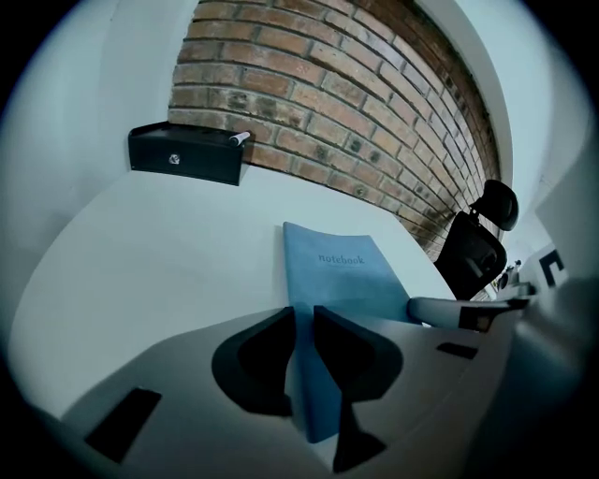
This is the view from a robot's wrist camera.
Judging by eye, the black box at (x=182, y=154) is 17.8 cm from the camera.
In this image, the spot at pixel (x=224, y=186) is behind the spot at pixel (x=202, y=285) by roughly 11.9 cm.
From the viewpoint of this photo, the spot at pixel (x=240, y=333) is 6.4 cm away.
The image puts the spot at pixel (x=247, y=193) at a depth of 23.6 cm.
